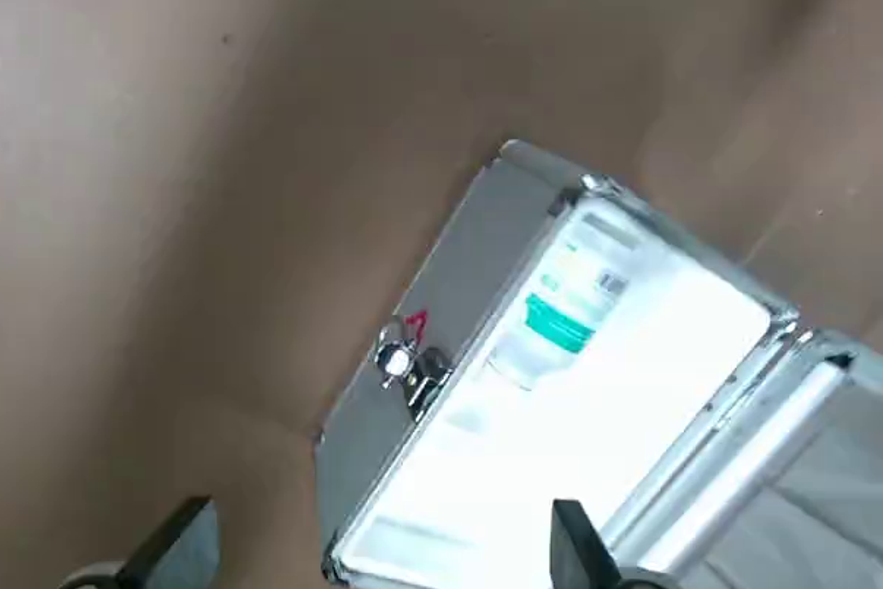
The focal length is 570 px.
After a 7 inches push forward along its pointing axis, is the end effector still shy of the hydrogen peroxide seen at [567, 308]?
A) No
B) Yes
A) No
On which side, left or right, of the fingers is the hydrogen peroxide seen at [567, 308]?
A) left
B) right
B) right
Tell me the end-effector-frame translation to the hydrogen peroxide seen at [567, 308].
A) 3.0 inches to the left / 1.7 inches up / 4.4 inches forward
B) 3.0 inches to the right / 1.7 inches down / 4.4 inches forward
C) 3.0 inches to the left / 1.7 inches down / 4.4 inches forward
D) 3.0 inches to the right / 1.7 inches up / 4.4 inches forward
D) 3.0 inches to the right / 1.7 inches up / 4.4 inches forward
